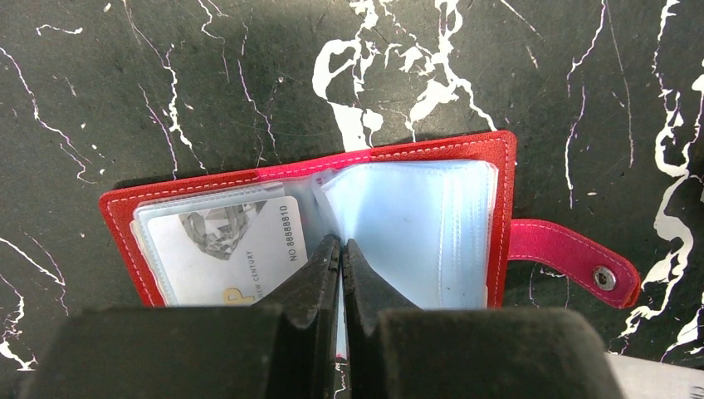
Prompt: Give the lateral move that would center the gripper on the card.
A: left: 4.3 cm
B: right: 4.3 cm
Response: A

